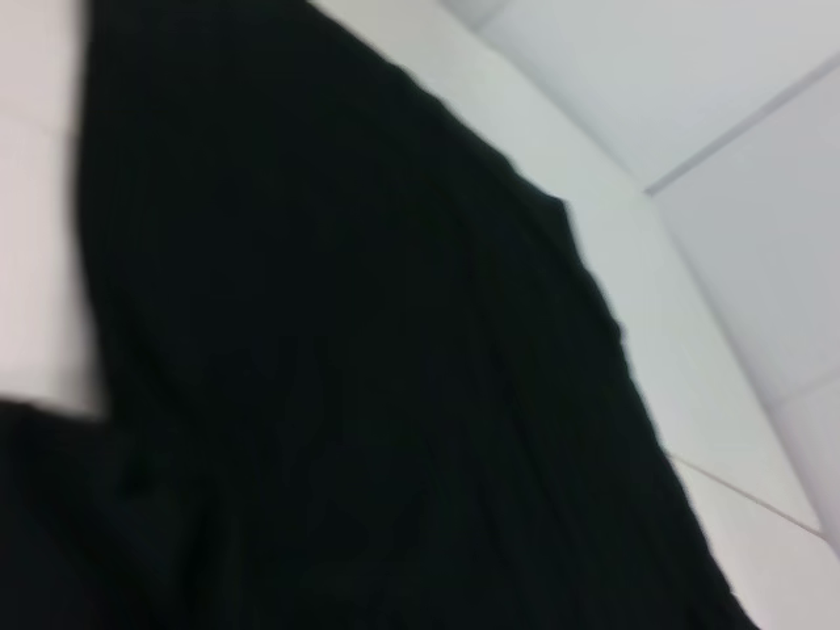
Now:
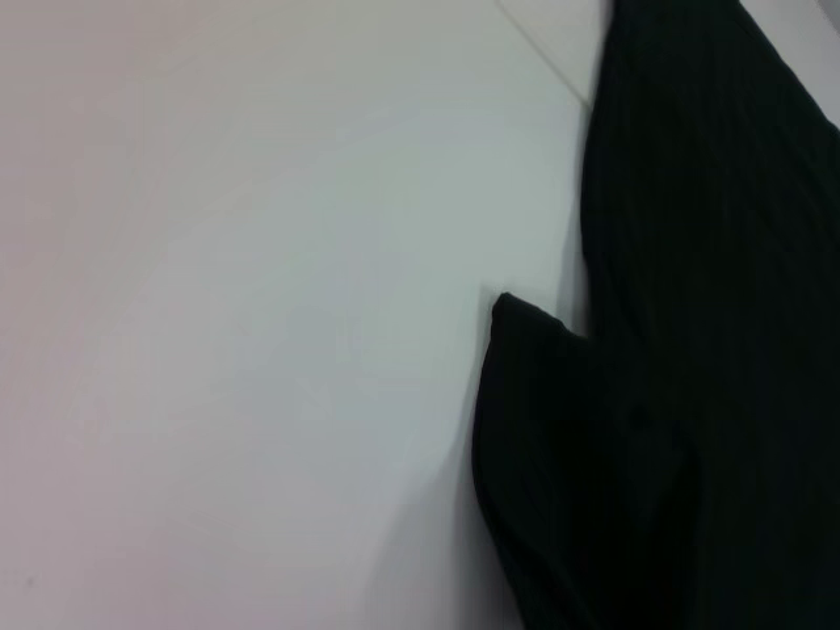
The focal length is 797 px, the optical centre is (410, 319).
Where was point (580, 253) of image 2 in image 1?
[83, 303]
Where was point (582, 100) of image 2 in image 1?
[57, 131]
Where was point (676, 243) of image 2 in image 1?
[209, 250]
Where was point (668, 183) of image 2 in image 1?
[191, 188]
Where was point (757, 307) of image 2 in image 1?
[322, 280]
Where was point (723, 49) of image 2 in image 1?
[245, 22]
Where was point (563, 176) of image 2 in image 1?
[45, 224]
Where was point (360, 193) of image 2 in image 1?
out of view
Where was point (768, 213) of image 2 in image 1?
[325, 178]
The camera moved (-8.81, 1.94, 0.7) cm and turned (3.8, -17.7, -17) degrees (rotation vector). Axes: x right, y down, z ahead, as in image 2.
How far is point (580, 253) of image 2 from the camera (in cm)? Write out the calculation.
In image 1: (83, 303)
Lens distortion: small
Corrected for the turn = (83, 303) rotated by (-3.8, 17.7, 17) degrees = (353, 302)
Parallax in x = 353 - 580 = -227 px
Pixels from centre = 353 - 410 = -57 px
Depth = (focal length * move right - pixels from centre * move ahead) / parallax = (797 * (-8.81) - (-57) * 0.7) / (-227) = (-7021.57 - (-39.9)) / (-227) = -6981.67 / (-227) = 30.8 cm
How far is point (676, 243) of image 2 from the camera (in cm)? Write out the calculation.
In image 1: (209, 250)
Lens distortion: small
Corrected for the turn = (209, 250) rotated by (-3.8, 17.7, 17) degrees = (477, 286)
Parallax in x = 477 - 676 = -199 px
Pixels from centre = 477 - 410 = 67 px
Depth = (focal length * move right - pixels from centre * move ahead) / parallax = (797 * (-8.81) - 67 * 0.7) / (-199) = (-7021.57 - 46.9) / (-199) = -7068.47 / (-199) = 35.5 cm
